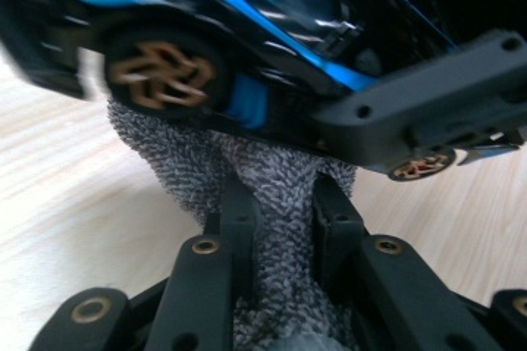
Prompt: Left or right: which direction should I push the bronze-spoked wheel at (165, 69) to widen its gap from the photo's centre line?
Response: left

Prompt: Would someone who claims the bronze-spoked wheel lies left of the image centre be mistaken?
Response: no

